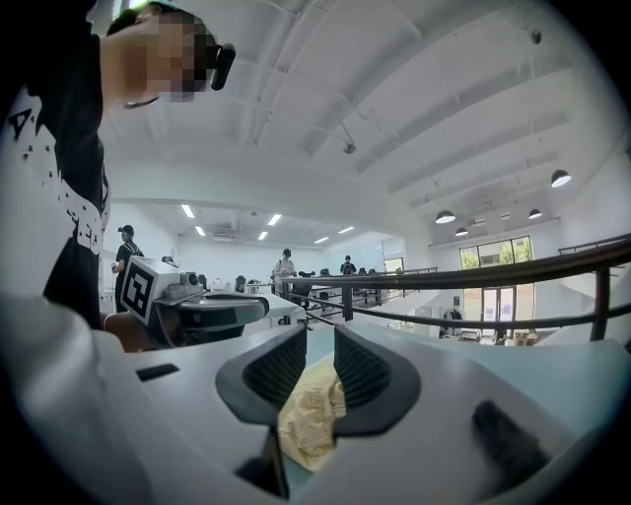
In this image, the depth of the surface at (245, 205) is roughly 7.3 feet.
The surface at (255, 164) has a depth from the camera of 7.7 feet.
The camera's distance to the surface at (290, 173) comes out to 8.9 feet.
